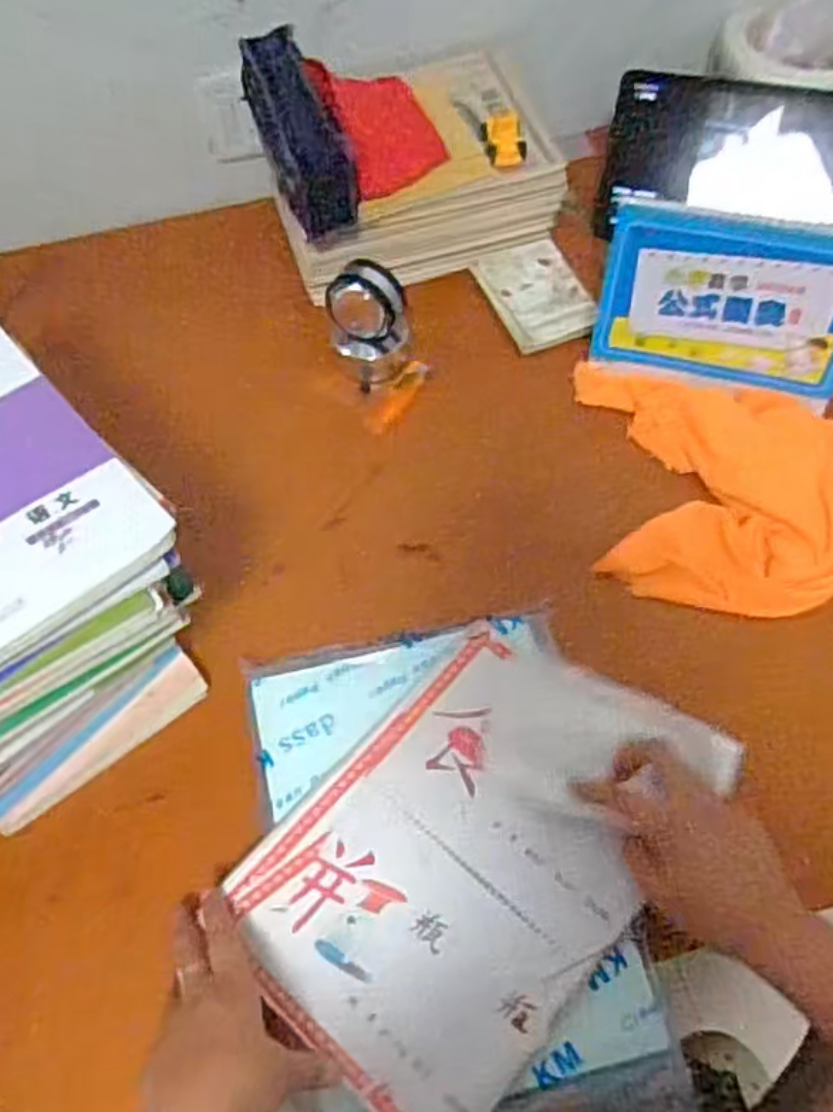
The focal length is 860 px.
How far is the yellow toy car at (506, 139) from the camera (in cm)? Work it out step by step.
Endpoints: (504, 109), (504, 170)
Physical size ≈ 5.7 cm
Size in pixels = 170 - 109 = 61 px
Depth = focal length × physical size / size in pixels = 860 × 5.7 / 61 = 80.4 cm
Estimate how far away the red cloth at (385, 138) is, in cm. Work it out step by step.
Endpoints: (307, 58), (369, 202)
Physical size ≈ 14.2 cm
Size in pixels = √((369 - 307)² + (202 - 58)²) = 157 px
Depth = focal length × physical size / size in pixels = 860 × 14.2 / 157 = 77.8 cm
